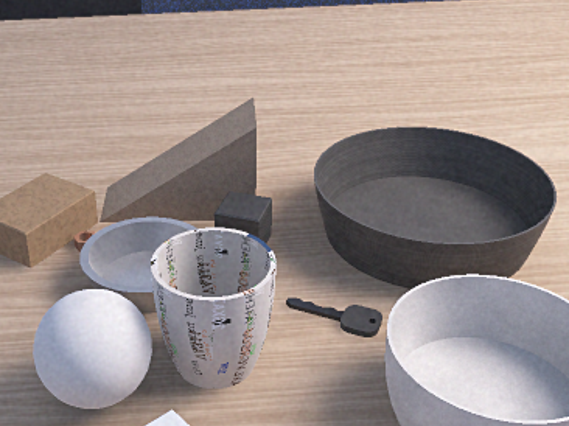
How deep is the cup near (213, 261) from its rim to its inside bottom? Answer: roughly 5.4 cm
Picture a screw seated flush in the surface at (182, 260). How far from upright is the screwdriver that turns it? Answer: roughly 87°
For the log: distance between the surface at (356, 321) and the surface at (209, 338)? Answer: roughly 9.8 cm
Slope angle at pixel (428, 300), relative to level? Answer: roughly 88°
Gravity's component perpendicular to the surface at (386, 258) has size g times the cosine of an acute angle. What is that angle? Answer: roughly 76°
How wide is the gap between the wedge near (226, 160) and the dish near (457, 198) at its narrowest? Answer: roughly 3.5 cm
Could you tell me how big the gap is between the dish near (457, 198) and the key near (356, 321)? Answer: roughly 2.8 cm
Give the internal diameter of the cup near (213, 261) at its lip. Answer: roughly 5.3 cm
